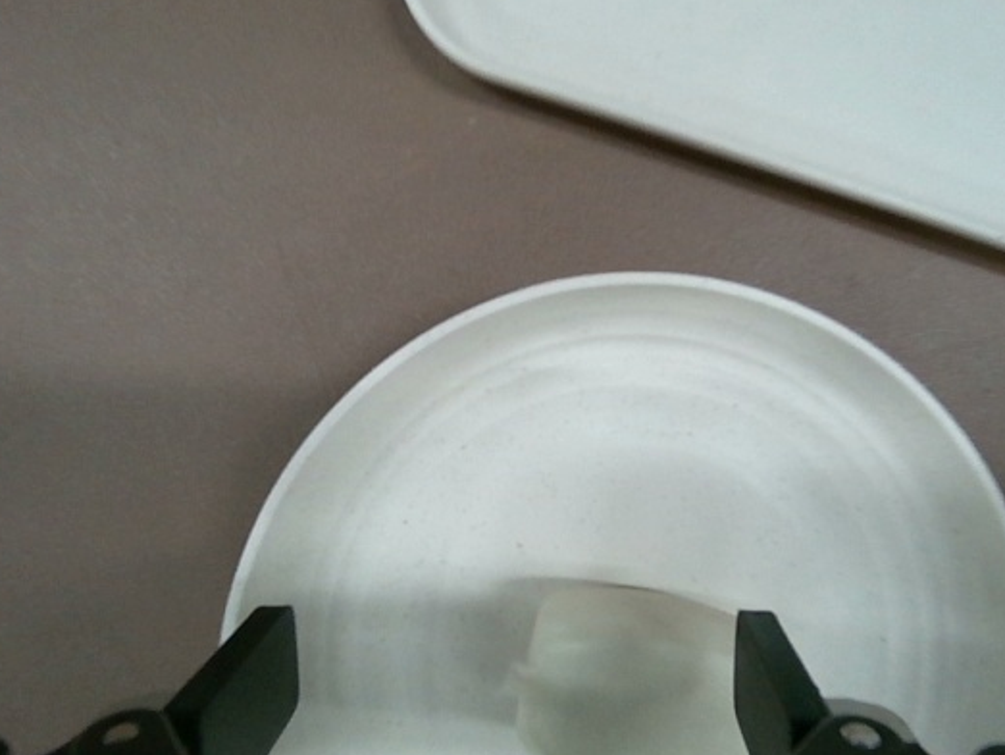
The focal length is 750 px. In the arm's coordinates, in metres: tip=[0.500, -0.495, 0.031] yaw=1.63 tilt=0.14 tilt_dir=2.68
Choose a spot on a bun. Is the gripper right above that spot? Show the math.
Bun: at (624, 684)
Going straight down, the gripper lands at: (515, 612)
Offset right in the image ≈ 0.027 m
Offset up in the image ≈ -0.018 m
Image right, in the arm's axes = (cos(yaw), sin(yaw)) = (cos(1.63), sin(1.63)) = (-0.059, 0.998)
Image up, in the arm's axes = (-sin(yaw), cos(yaw)) = (-0.998, -0.059)
Move = offset right × image right + offset up × image up = 0.027 × (-0.059, 0.998) + (-0.018) × (-0.998, -0.059) = (0.016, 0.028) m
Target = tip + move = (0.500, -0.495) + (0.016, 0.028) = (0.516, -0.467) m
Distance to move = √(0.016² + 0.028²) = 0.032 m
Lined up (within 0.02 m)? 0.032 ≥ 0.02, so no
